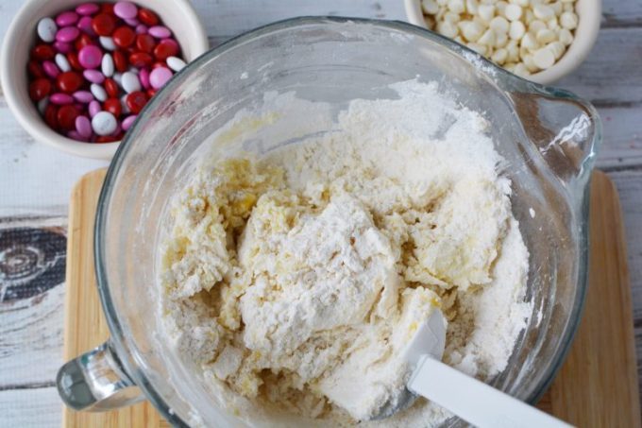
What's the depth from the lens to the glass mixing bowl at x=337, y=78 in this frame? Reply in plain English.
60.8 cm, roughly.

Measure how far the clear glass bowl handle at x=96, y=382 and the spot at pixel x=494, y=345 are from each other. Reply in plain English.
Straight line: 19.0 cm.

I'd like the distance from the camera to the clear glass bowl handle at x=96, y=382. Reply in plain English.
53.6 cm from the camera.

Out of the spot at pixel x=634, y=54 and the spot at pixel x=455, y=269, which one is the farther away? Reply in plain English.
My answer is the spot at pixel x=634, y=54.

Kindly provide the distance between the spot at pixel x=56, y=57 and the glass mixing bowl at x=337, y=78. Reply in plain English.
Approximately 17.9 cm.

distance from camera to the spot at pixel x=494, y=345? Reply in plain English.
Somewhere near 57.0 cm.

